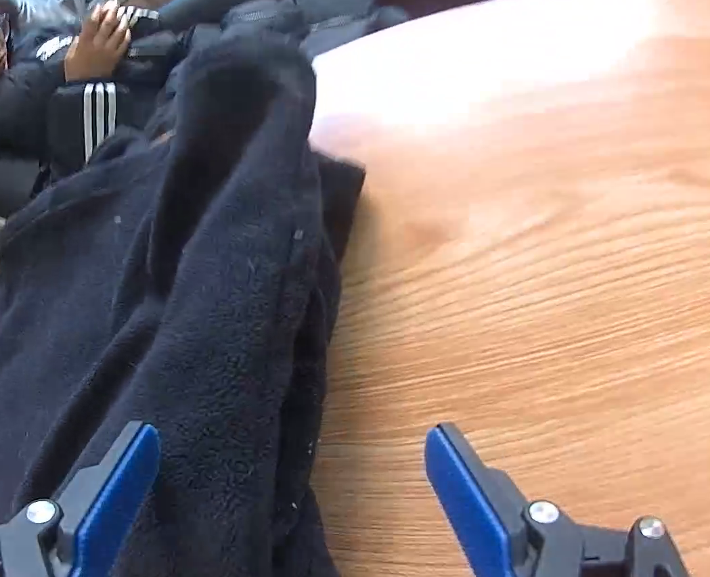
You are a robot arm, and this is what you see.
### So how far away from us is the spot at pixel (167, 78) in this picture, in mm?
Around 557 millimetres.

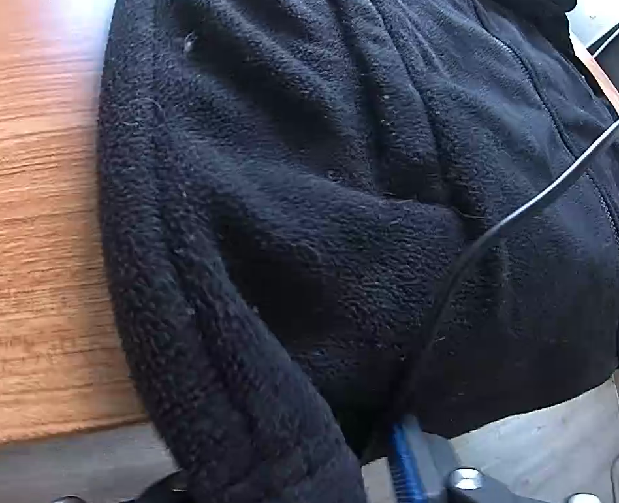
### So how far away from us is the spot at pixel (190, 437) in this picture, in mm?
Around 61 millimetres.

